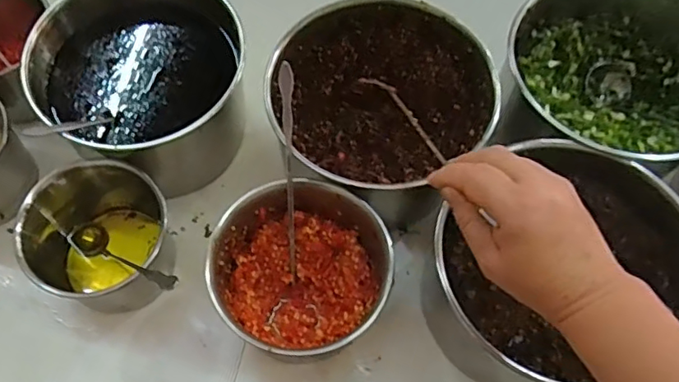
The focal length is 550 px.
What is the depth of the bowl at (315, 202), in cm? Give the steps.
Opposite edges: (204, 269), (393, 269)
True span: about 18.0 cm
Apparent span = 393 - 204 = 189 px
Depth = focal length * true span / apparent span = 550 * 18.0 / 189 = 52.4 cm
